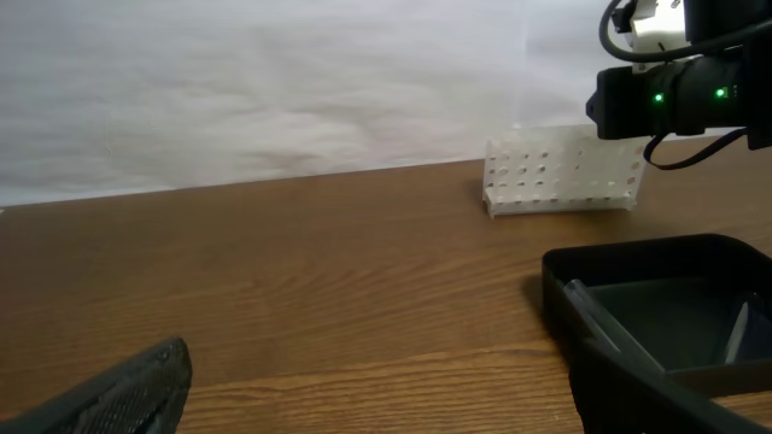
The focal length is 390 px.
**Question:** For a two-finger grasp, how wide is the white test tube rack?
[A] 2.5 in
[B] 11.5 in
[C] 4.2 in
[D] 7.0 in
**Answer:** C

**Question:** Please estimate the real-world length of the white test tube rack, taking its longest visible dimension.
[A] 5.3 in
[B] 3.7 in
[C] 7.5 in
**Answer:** C

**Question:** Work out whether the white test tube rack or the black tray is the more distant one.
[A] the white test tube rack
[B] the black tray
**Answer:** A

